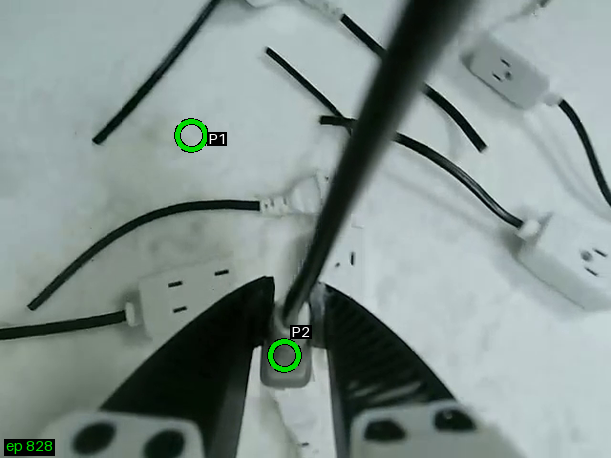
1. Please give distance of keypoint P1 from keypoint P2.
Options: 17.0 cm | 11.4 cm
17.0 cm
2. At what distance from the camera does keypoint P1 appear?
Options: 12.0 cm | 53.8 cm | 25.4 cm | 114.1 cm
25.4 cm
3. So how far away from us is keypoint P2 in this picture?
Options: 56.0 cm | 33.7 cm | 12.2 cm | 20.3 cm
12.2 cm
